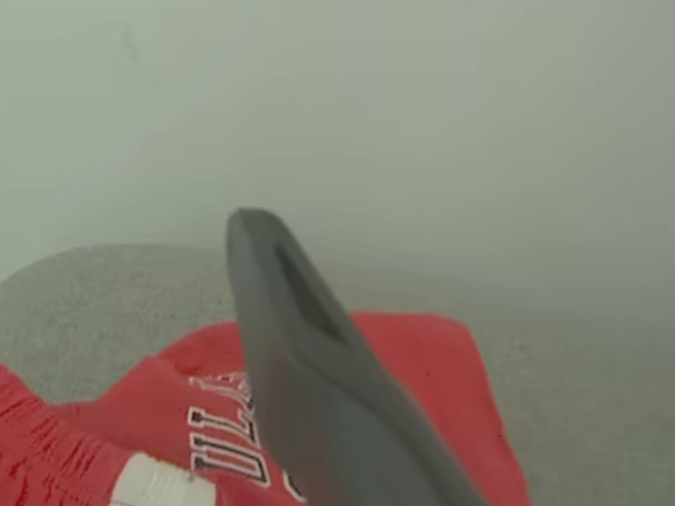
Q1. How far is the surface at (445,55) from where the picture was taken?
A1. Close to 436 millimetres.

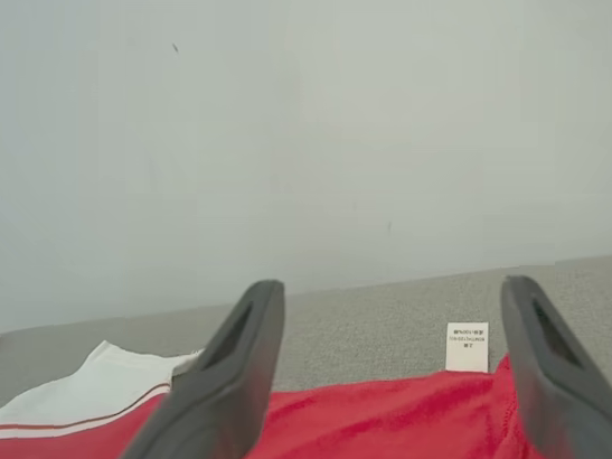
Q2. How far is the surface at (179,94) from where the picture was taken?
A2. Close to 674 millimetres.

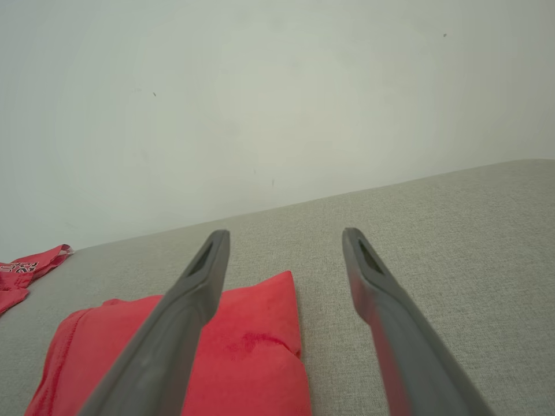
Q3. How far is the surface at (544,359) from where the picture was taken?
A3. Close to 158 millimetres.

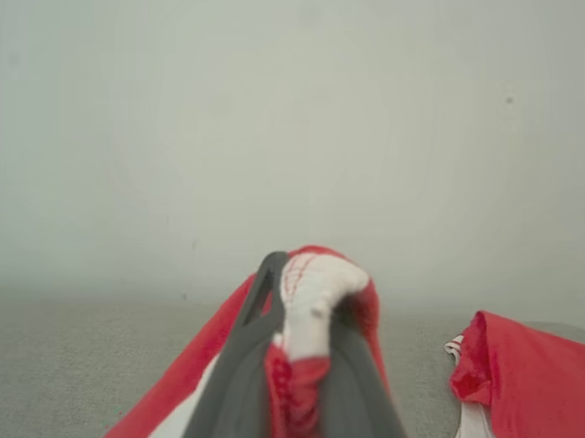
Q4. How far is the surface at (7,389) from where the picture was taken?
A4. Close to 332 millimetres.

